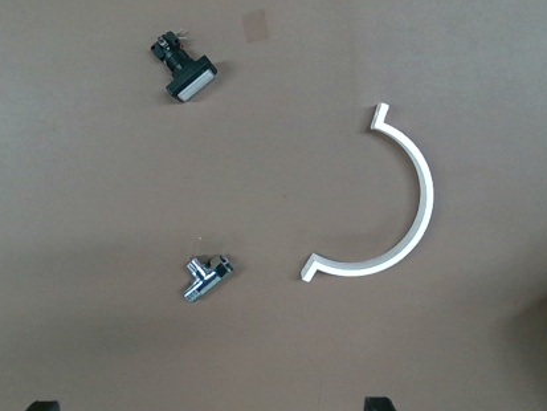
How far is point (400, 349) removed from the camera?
0.56 m

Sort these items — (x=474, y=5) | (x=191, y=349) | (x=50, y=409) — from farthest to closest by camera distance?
(x=191, y=349)
(x=474, y=5)
(x=50, y=409)

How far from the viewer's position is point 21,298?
551 mm

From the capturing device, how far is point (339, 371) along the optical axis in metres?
0.56

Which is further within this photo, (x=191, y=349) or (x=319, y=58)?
(x=191, y=349)

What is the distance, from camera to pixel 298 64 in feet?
1.71

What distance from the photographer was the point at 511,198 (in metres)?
0.54

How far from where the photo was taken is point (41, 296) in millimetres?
551

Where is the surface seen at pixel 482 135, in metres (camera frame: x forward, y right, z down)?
(0.528, 0.210, -0.070)

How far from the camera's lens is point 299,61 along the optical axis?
51.9 cm

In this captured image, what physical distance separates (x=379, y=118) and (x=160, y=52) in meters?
0.22

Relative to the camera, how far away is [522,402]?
563 mm

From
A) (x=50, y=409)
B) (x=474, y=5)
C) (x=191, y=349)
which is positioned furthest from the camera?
(x=191, y=349)

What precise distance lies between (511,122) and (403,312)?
8.75 inches

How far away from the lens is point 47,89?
52.3cm

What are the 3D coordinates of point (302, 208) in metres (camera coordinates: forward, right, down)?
(0.538, 0.030, 0.004)

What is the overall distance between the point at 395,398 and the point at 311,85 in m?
0.35

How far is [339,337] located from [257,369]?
0.10 m

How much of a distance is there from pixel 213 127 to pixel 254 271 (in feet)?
0.51

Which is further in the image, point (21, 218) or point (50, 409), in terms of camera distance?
point (21, 218)

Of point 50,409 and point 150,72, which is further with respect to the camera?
point 150,72

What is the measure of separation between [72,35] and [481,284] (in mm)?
497

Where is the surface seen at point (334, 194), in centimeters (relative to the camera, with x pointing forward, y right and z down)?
(53.6, 6.2, -1.1)
